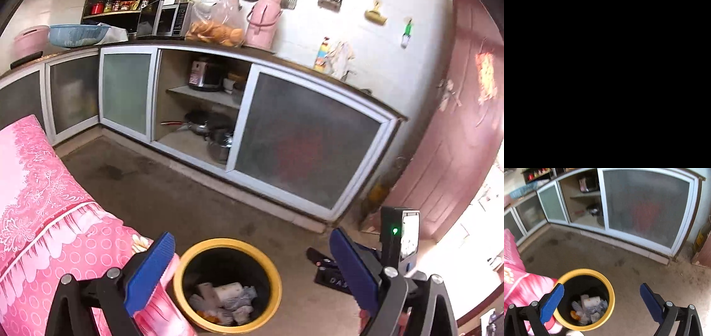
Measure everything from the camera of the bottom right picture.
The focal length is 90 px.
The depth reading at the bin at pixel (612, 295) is 32.7 centimetres.
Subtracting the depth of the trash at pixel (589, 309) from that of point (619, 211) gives 24.2 centimetres.
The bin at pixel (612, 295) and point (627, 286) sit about 33.0 centimetres from each other.
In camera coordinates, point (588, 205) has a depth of 119.1 centimetres.
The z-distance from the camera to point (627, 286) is 62.2 centimetres.
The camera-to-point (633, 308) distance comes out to 50.8 centimetres.
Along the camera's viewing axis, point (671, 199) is 37.8 centimetres out.
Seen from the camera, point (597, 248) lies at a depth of 90.8 centimetres.
